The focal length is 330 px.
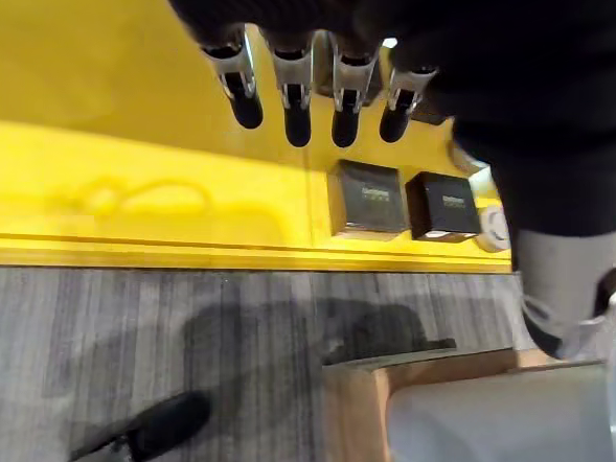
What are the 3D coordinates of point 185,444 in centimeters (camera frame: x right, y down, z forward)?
(-19.4, 34.1, 50.9)

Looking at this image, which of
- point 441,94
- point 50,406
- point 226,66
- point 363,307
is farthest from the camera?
point 363,307

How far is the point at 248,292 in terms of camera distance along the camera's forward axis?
0.614 m

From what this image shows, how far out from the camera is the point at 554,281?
6.7cm

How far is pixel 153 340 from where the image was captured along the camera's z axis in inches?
21.42

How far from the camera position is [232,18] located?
0.230 feet

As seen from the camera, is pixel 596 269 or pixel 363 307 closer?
pixel 596 269

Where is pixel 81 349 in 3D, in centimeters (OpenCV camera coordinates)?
(-35.2, 18.5, 51.2)

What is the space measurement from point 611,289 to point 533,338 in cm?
2.8

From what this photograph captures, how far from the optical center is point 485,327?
0.764 m

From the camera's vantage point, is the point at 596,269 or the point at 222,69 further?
the point at 222,69

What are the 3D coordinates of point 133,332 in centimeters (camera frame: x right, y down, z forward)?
(-28.6, 16.8, 53.9)

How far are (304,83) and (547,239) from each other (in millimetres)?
107

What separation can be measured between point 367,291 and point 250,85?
1.965 feet

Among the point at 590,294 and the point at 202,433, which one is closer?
the point at 590,294

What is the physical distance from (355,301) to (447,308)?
24.0 centimetres

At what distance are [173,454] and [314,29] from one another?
0.620m

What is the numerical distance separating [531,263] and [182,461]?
2.004 ft

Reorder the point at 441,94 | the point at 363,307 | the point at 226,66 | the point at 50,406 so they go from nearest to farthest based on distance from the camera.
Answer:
the point at 441,94 < the point at 226,66 < the point at 50,406 < the point at 363,307

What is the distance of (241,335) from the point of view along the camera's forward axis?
1.926ft

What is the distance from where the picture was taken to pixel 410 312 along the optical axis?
28.09 inches

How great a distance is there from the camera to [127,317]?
54.4 centimetres

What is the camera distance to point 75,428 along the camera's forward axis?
1.565 ft
